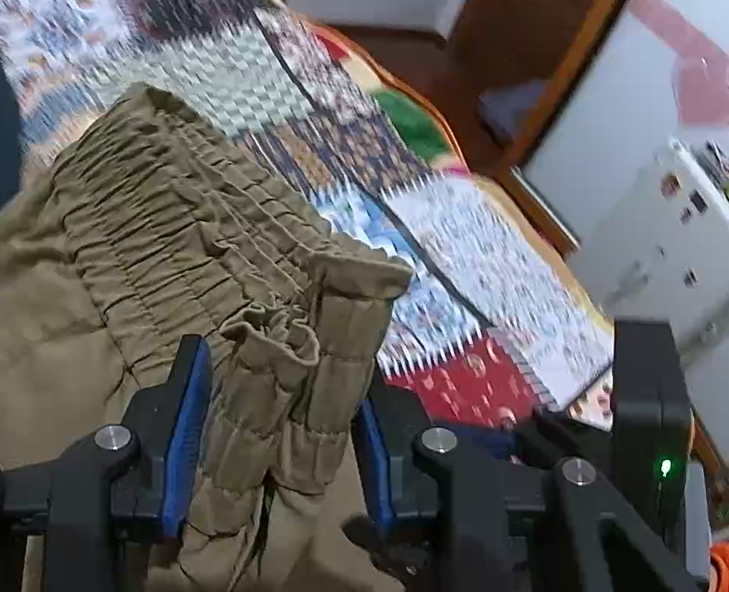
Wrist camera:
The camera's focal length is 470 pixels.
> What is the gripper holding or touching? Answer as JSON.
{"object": "khaki cloth with a gathered, elastic-looking band"}
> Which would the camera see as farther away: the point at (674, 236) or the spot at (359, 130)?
The point at (674, 236), I'd say.
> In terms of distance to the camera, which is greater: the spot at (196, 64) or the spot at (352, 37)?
The spot at (352, 37) lies farther out.
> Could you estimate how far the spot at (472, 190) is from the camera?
I'd say 18.7 in.
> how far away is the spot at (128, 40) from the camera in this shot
It's 20.0 in away.
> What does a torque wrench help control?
How tightly a bolt is turned
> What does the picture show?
A black gripper with blue pads is at a gathered khaki garment above a colourful patchwork cover in a room.
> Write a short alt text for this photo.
Robotic gripper fingers around bunched khaki fabric, with a patchwork cover behind.
